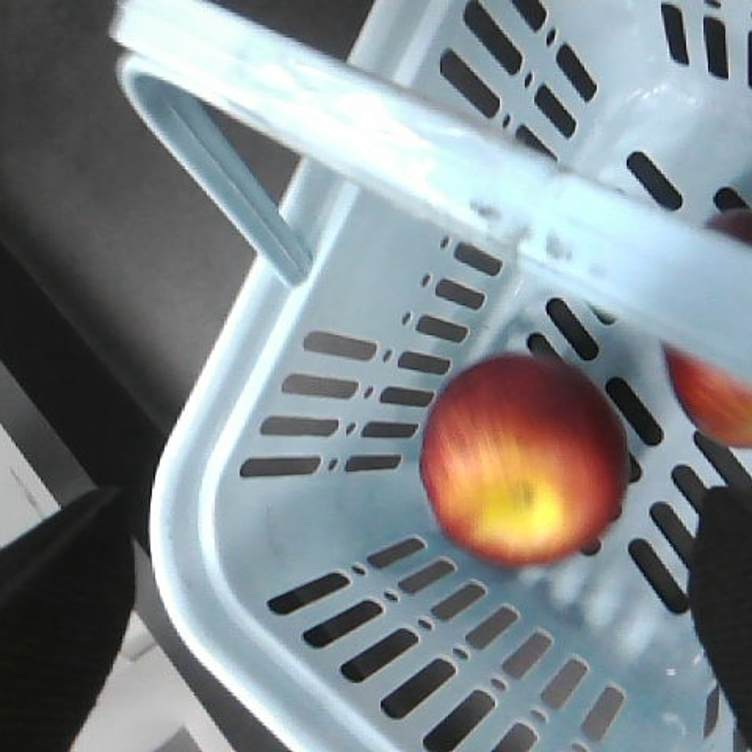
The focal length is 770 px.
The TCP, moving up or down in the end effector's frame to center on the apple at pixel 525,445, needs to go 5.5 cm down.
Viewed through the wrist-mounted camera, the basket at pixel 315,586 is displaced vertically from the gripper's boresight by 10.7 cm down.
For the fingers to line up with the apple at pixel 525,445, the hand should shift 3.6 cm to the right.
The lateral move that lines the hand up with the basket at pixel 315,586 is 3.8 cm to the left.
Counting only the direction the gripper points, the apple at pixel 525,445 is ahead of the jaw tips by 13.7 cm.
